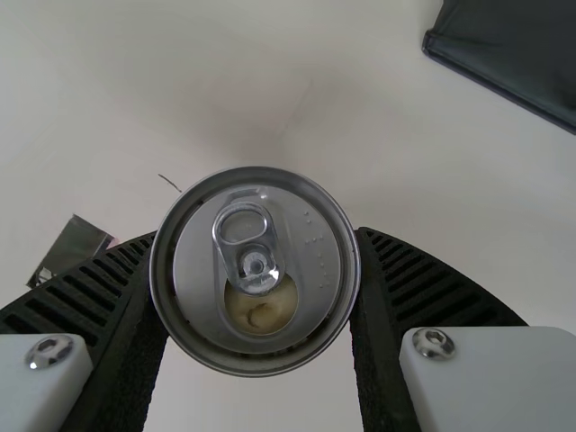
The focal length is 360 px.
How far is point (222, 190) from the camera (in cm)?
9.7
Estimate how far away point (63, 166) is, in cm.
26.1
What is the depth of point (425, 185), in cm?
26.5
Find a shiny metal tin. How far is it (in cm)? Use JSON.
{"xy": [301, 238], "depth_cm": 9.5}
